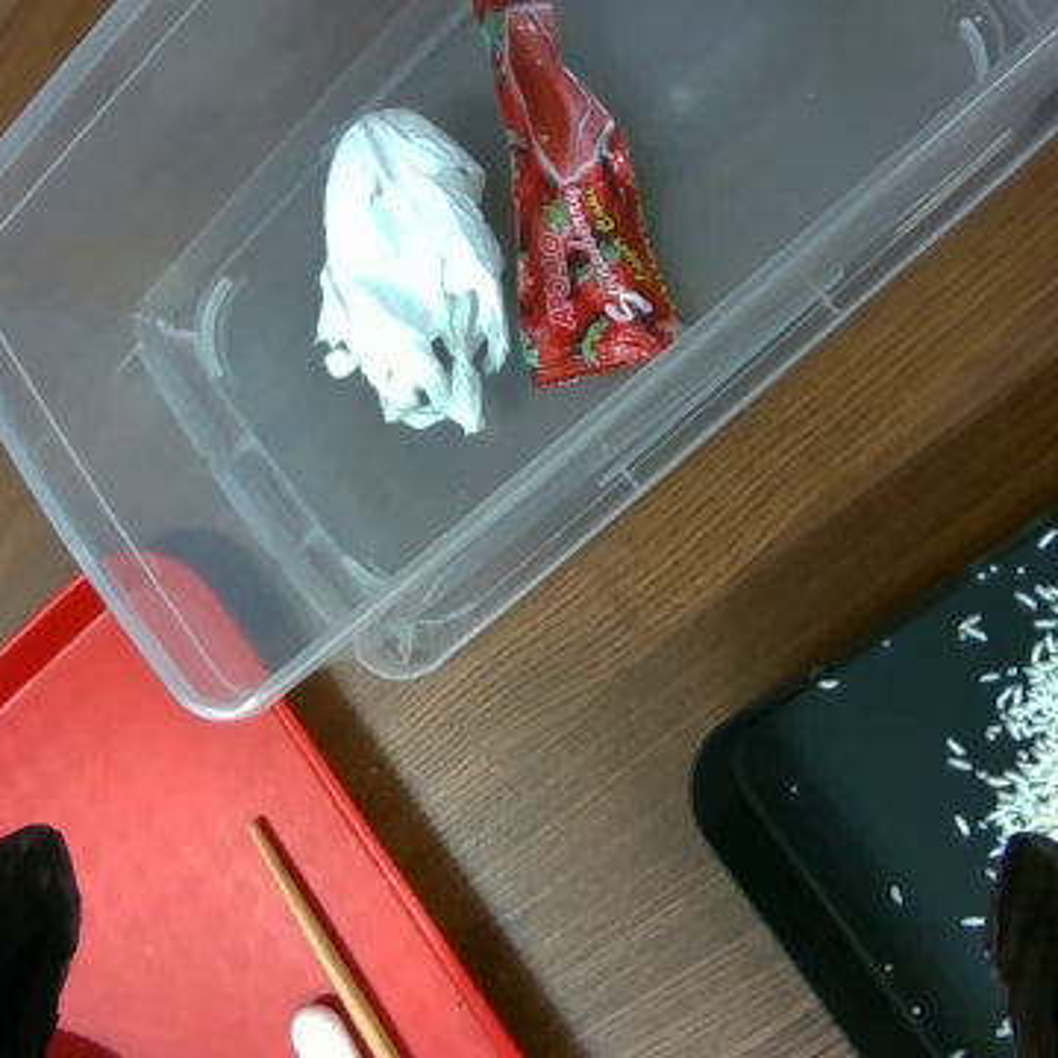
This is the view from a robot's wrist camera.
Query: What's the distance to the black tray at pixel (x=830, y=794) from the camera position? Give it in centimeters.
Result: Along the camera's viewing axis, the black tray at pixel (x=830, y=794) is 30.6 centimeters out.
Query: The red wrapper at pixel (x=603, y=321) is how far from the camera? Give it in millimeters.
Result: The red wrapper at pixel (x=603, y=321) is at a depth of 301 millimeters.
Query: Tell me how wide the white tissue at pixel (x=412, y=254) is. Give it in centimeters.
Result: Edge to edge, the white tissue at pixel (x=412, y=254) spans 5.9 centimeters.
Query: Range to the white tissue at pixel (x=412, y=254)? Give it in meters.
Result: The depth of the white tissue at pixel (x=412, y=254) is 0.316 meters.
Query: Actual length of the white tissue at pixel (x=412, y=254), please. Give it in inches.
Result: Taking its longest dimension, the white tissue at pixel (x=412, y=254) measures about 3.9 inches.
